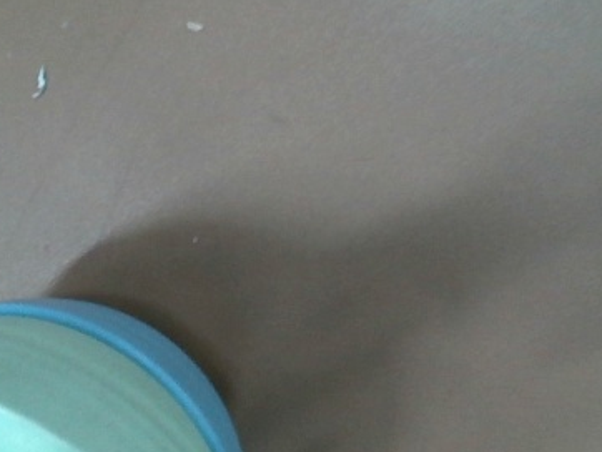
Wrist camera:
How far is the blue bowl located at <193, 389> from where the picture was taken, in m? 0.176 meters
How far off is the spot at <577, 208> from whoever took this picture, in m? 0.193 meters
What distance separates the spot at <333, 58> from the camera, in m? 0.196 meters
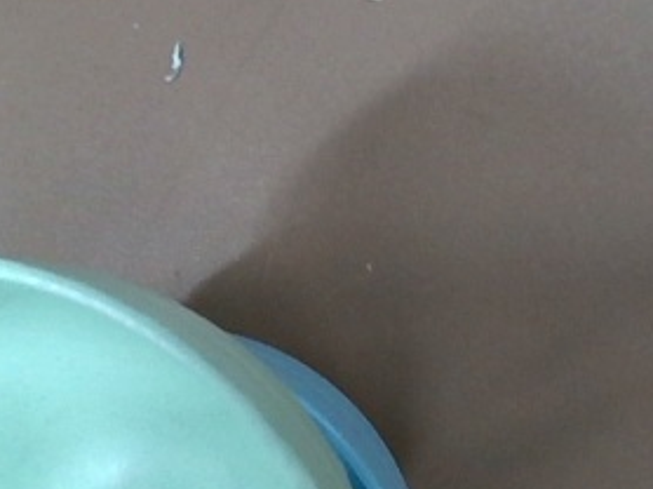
How far is the spot at <506, 69> from where the picture was taken, in m? 0.218 meters
How far off is the spot at <564, 313> from whoever took this picture, in m? 0.224 meters
What distance separates the spot at <583, 327> from the camera, in m? 0.223 meters
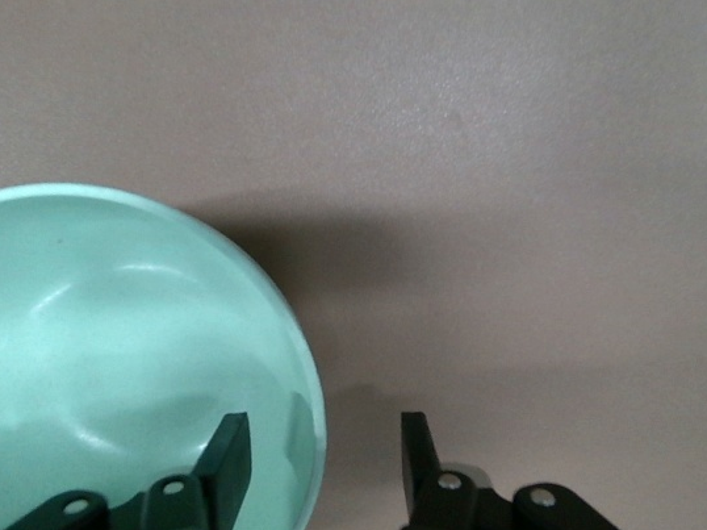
How far is the green bowl located at <105, 370> from where the picture was taken, in m? 0.183 meters
How far off is the spot at <76, 524> from whoever took this picture, in m? 0.102 meters
What distance separates the spot at <513, 34> from the camera, in m? 0.162 meters
